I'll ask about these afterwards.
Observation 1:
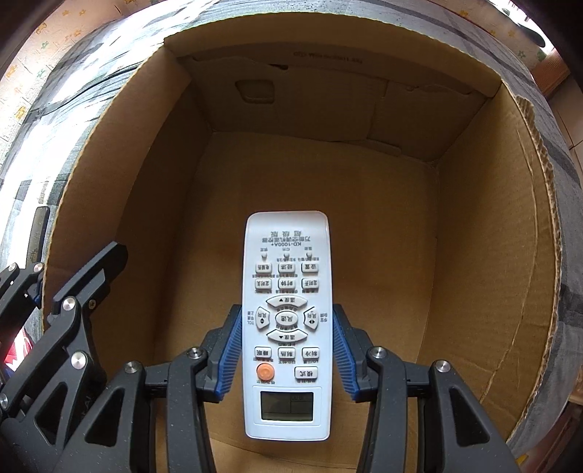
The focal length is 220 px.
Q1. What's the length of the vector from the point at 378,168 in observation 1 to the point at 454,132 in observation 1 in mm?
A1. 73

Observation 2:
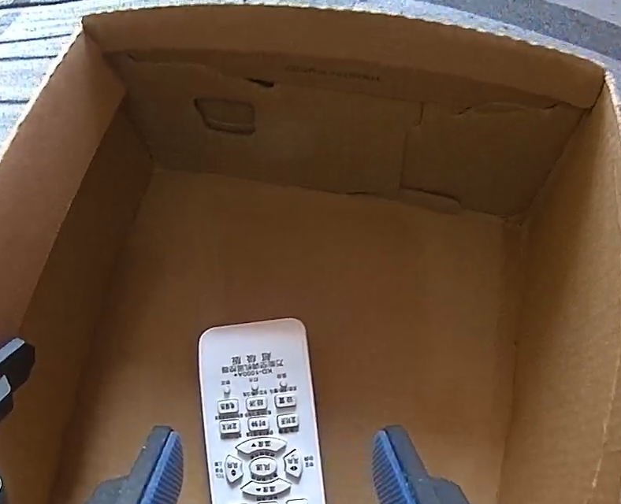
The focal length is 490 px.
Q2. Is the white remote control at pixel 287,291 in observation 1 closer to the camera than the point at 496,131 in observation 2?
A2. yes

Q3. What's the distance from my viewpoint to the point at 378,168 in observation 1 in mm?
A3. 162

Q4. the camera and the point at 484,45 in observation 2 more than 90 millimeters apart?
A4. yes

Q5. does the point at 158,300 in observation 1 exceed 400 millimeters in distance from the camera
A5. no

